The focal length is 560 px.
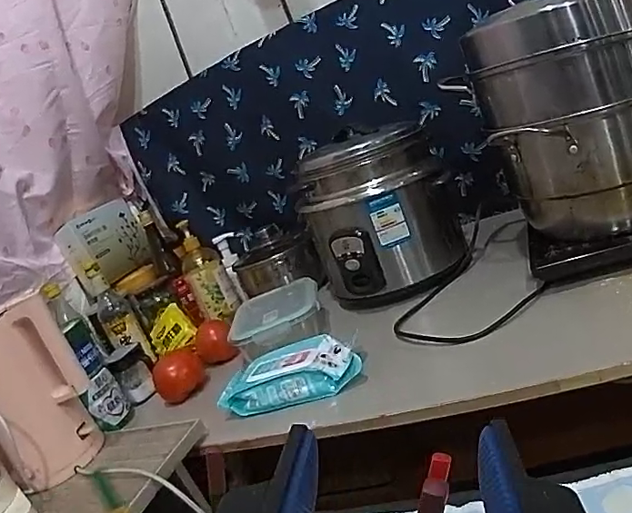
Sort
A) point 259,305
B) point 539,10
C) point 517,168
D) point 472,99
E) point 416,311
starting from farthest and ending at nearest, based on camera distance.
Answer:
point 472,99 > point 259,305 > point 416,311 > point 517,168 > point 539,10

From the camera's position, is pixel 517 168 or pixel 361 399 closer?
pixel 361 399

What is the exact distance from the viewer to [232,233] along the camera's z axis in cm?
126.8

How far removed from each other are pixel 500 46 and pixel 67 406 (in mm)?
751

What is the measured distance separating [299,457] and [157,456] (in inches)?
24.03

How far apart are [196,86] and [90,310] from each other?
52.6 cm

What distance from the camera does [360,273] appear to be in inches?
34.28

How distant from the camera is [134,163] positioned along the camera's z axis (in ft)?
4.324

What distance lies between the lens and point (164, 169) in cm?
130.3

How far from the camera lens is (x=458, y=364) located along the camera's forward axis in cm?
62.6

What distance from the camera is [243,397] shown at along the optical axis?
71.6cm

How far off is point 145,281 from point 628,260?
90.8 centimetres

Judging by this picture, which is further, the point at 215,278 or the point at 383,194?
the point at 215,278

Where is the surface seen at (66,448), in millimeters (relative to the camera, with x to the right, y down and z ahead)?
(-352, 254, 695)

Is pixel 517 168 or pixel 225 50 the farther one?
pixel 225 50

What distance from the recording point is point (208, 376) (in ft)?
3.036

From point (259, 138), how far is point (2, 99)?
22.25 inches

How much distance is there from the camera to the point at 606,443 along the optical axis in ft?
2.057

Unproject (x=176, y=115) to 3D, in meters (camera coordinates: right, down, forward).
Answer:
(-0.321, -0.321, 1.235)

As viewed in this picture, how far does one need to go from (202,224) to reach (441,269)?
2.130 feet

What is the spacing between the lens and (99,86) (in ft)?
3.902

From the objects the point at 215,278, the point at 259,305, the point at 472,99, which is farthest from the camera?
the point at 215,278

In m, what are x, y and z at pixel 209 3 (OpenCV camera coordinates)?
(-0.265, -0.599, 1.227)
